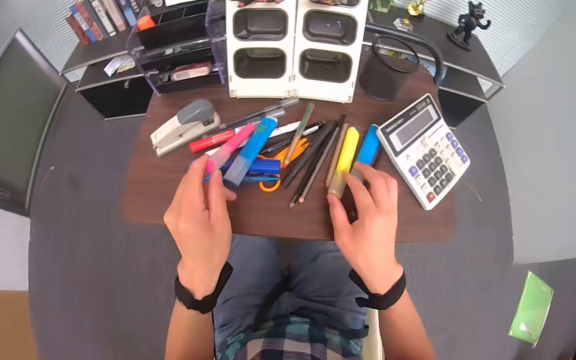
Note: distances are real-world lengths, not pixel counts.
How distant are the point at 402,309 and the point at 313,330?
192 millimetres

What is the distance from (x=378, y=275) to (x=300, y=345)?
170 mm

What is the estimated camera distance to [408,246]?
1.044 m

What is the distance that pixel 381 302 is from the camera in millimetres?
291

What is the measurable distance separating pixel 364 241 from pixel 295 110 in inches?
9.34

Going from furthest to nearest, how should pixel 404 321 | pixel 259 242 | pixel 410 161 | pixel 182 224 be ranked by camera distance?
pixel 259 242, pixel 410 161, pixel 404 321, pixel 182 224

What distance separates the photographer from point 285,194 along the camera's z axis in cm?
36.0

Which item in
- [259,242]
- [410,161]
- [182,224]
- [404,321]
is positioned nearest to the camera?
[182,224]

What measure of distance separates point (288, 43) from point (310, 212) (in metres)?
0.263

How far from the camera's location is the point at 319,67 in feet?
1.441

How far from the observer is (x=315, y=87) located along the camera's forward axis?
0.383 metres

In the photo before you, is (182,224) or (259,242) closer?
(182,224)

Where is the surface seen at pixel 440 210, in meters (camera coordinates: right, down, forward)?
(0.284, 0.055, 0.387)

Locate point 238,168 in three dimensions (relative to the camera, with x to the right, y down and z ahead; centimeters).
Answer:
(-6.8, -1.6, 33.0)

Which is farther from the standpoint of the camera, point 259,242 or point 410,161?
point 259,242

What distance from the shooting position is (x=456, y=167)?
0.373 metres

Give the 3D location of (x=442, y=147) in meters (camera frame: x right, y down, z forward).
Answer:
(0.283, -0.062, 0.377)

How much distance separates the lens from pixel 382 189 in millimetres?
306

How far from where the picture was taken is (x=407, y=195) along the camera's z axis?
37.7 cm

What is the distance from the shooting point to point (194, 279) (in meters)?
0.260

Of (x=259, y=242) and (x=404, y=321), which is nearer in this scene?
(x=404, y=321)

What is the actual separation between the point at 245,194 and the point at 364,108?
25.5cm

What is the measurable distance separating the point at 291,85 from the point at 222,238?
0.868ft
